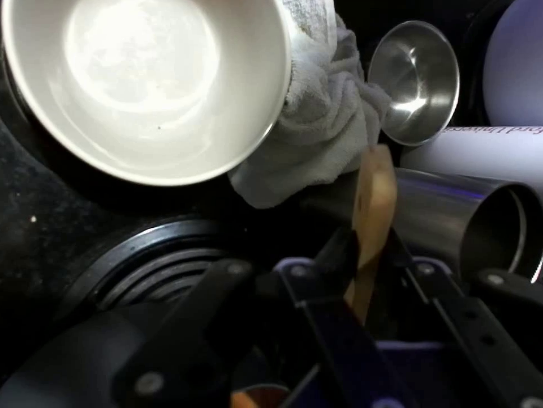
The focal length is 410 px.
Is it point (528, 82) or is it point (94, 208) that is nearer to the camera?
point (94, 208)

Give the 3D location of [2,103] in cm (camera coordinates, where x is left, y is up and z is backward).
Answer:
(18.0, 6.7, -28.4)

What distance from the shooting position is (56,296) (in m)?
0.318

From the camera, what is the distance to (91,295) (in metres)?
0.327

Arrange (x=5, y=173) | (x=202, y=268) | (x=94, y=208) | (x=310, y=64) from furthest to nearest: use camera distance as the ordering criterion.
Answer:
(x=202, y=268)
(x=94, y=208)
(x=5, y=173)
(x=310, y=64)

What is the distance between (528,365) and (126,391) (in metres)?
0.077

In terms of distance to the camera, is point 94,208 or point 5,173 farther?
point 94,208

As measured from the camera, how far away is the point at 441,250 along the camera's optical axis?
23.0cm

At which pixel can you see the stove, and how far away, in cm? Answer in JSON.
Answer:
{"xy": [1, 255], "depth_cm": 29.9}

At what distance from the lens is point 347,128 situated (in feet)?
0.983

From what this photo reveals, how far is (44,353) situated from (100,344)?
0.043 m

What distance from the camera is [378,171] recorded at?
0.138 metres

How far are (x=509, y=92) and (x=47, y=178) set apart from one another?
0.420 m

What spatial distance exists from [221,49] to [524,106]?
11.36 inches

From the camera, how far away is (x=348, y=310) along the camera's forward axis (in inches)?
3.89

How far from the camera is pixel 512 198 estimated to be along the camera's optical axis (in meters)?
0.256

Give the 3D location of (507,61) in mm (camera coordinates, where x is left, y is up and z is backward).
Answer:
(-232, 140, -402)

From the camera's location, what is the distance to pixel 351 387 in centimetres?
7.4
